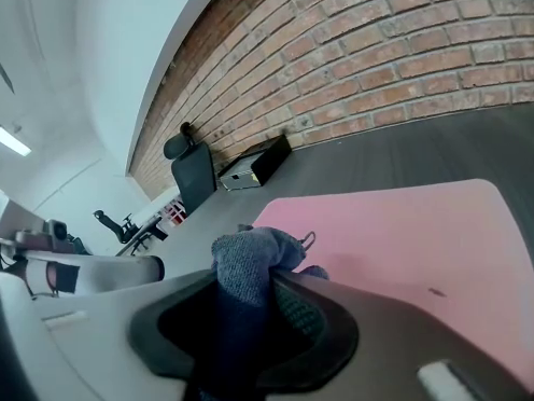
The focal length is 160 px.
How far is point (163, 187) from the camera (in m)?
2.218
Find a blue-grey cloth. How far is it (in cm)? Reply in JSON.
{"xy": [247, 256], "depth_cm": 9.3}
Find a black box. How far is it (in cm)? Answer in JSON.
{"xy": [253, 167], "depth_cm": 50.2}
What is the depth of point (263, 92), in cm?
57.4
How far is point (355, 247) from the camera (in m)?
0.187
